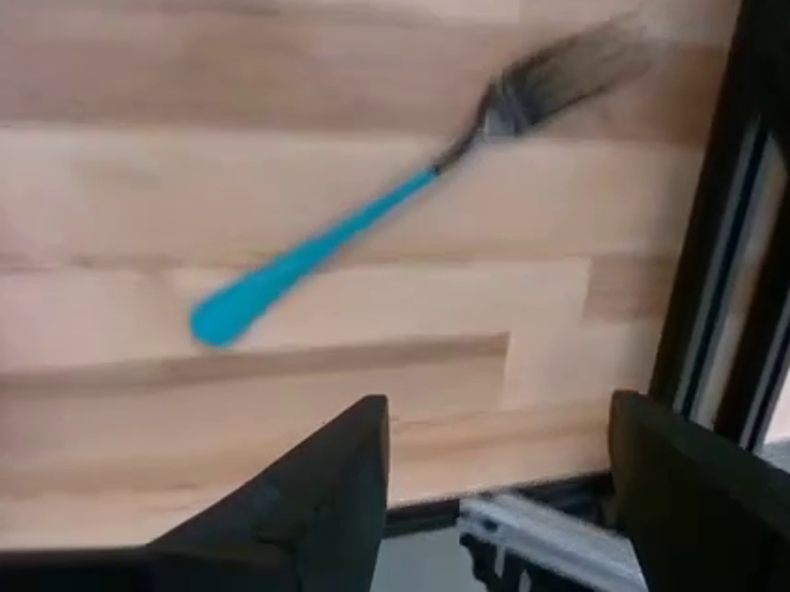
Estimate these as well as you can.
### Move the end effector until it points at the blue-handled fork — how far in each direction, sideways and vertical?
Left 3.1 centimetres, up 1.1 centimetres.

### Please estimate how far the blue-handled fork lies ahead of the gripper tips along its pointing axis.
Roughly 14.6 centimetres.

